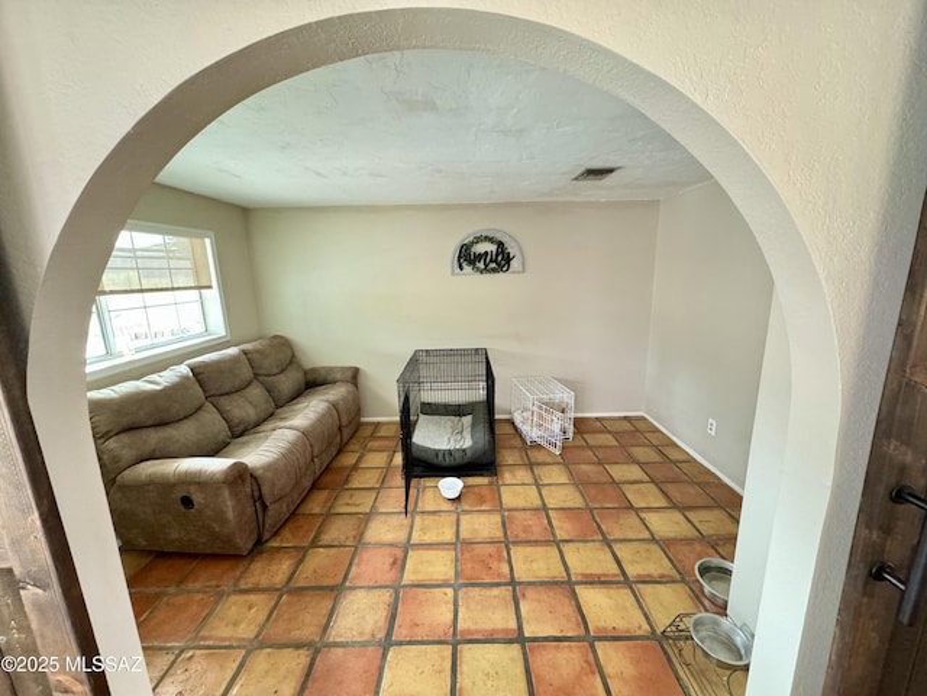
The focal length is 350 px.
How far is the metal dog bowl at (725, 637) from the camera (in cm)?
138.3
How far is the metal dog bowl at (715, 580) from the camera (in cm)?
169.4
